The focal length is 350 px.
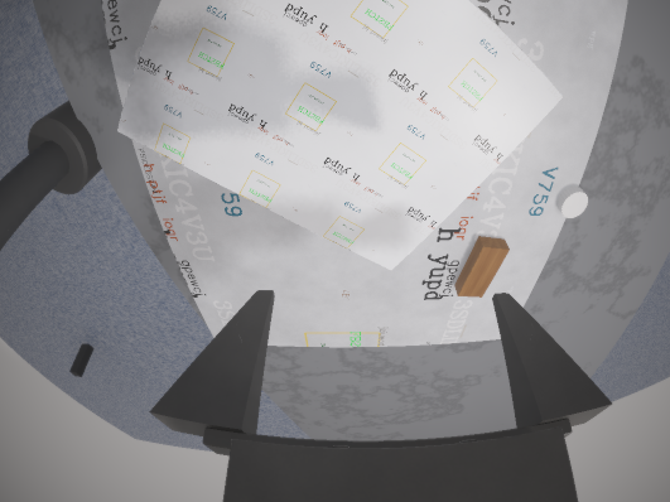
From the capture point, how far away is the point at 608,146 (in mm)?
257

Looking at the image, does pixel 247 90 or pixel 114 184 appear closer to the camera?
pixel 247 90

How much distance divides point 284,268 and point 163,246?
0.145 m

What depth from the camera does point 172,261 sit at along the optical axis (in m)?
0.382

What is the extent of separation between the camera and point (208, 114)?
0.183 metres

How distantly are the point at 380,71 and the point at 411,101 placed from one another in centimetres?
2.5

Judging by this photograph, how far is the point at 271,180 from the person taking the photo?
214 mm

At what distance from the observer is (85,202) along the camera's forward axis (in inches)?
53.26

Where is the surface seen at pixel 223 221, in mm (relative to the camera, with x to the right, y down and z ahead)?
(-112, -29, 336)

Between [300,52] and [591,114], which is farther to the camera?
[591,114]

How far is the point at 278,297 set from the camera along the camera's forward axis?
41.3 centimetres

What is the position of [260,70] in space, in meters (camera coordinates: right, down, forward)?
(-0.041, -0.097, 0.166)

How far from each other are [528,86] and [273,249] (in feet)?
0.920

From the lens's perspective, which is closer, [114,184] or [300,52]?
[300,52]

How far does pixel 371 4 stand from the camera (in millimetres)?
140

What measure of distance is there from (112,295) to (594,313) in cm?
226.6

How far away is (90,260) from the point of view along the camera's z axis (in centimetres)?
162.3
